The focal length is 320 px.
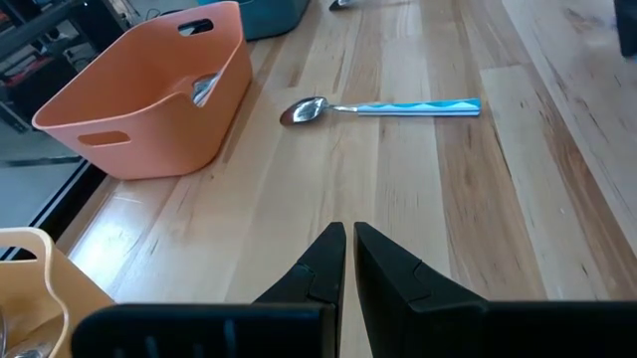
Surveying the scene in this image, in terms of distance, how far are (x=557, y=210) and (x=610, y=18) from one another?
0.236 m

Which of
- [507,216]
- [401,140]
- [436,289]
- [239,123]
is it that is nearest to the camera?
[436,289]

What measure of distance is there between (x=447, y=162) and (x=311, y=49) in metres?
0.251

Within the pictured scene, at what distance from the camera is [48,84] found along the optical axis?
7.634 ft

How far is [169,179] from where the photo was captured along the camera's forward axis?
29.6 cm

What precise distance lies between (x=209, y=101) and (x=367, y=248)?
238 millimetres

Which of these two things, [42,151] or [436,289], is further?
[42,151]

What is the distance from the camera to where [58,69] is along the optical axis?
2.371m

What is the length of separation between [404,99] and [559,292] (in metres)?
0.188

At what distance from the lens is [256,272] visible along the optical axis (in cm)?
20.9

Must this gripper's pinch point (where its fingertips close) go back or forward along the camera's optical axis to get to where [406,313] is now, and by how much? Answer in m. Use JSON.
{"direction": "back", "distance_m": 0.050}

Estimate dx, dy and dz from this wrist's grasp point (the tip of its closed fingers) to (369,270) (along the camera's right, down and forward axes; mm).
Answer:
(2, 3, -28)

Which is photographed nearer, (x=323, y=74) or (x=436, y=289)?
(x=436, y=289)

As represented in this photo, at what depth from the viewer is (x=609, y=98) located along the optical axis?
232mm

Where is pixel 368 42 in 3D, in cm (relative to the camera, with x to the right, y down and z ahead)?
(5.6, -16.4, 37.7)

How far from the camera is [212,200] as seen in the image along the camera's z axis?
0.866ft

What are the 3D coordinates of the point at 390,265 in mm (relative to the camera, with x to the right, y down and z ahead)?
(16, 19, 74)

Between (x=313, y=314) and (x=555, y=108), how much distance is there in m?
0.278

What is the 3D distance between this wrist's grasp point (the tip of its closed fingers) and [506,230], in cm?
12.4

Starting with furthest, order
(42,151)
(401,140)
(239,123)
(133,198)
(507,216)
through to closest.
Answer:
1. (42,151)
2. (239,123)
3. (133,198)
4. (401,140)
5. (507,216)

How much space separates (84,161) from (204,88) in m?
0.144

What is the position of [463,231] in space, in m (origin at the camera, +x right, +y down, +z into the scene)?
(0.085, 0.030, 0.193)

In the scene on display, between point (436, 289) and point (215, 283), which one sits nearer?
point (436, 289)

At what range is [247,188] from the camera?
263 mm

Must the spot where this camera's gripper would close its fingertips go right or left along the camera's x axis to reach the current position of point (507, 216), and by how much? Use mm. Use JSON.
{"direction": "right", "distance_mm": 101}

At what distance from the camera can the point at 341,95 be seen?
31.8 cm

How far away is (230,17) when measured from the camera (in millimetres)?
355
